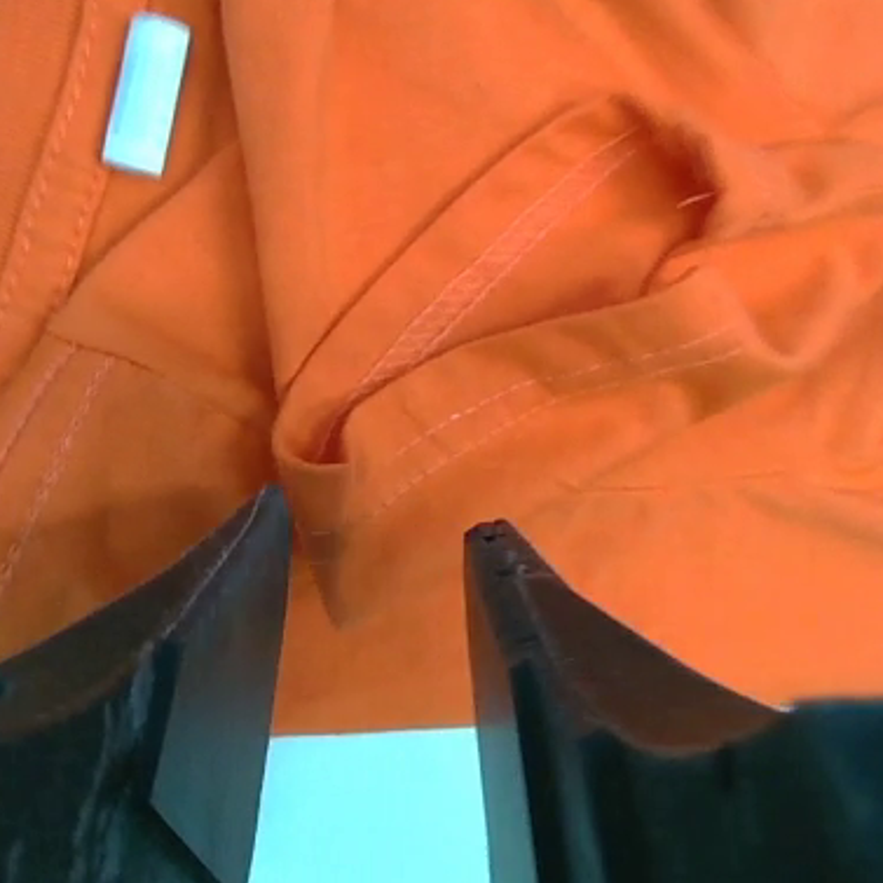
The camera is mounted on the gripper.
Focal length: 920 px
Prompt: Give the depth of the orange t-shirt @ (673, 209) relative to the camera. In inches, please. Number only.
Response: 7.5

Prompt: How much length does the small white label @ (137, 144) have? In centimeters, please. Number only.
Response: 2.8

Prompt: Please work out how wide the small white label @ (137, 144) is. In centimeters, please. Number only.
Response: 1.0

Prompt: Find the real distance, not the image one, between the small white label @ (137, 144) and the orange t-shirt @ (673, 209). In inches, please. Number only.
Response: 4.2

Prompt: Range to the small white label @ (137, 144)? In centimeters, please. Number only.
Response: 16.7

